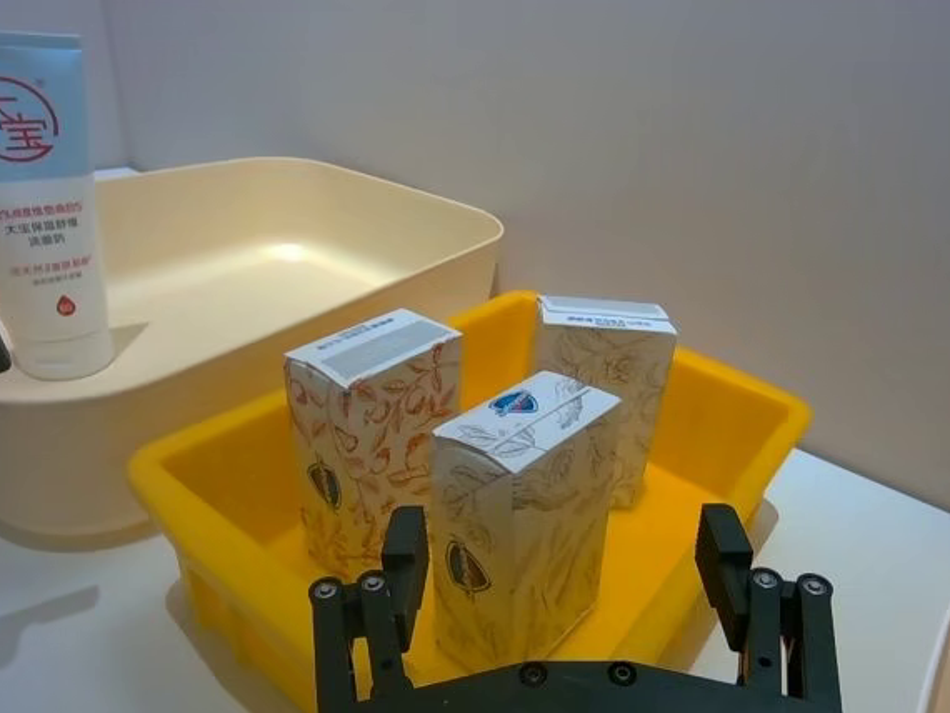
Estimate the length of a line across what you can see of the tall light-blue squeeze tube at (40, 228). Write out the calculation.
Actual size: about 17.7 cm
Edges: (20, 32), (57, 380)
Size in the image = sqrt((57 - 20)^2 + (380 - 32)^2) = 350 px
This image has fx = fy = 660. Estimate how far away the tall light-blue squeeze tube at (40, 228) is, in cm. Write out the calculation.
Depth = focal length * actual size / size in the image = 660 * 17.7 / 350 = 33.4 cm
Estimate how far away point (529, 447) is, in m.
0.20
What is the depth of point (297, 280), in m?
0.53
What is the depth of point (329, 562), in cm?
27.3
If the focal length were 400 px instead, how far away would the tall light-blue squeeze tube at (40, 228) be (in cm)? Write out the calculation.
Depth = focal length * actual size / size in the image = 400 * 17.7 / 350 = 20.2 cm
